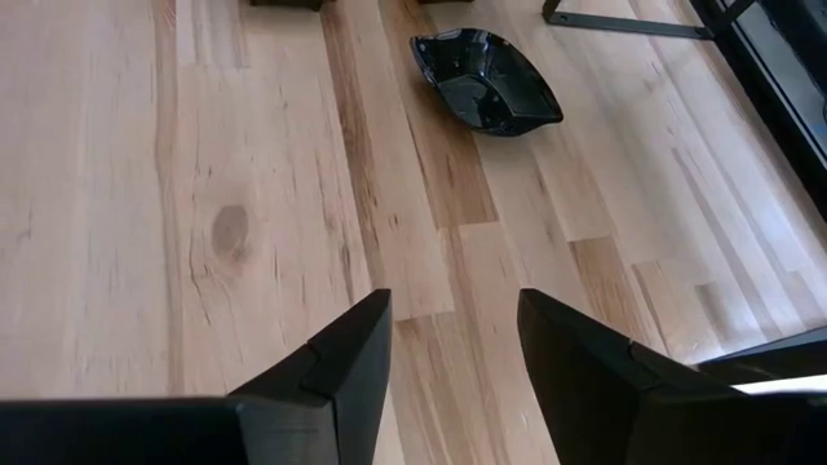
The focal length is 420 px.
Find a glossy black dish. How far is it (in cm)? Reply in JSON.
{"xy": [489, 84], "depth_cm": 28.3}
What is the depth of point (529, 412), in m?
0.218
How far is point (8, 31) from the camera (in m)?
0.218
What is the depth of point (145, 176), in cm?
20.9
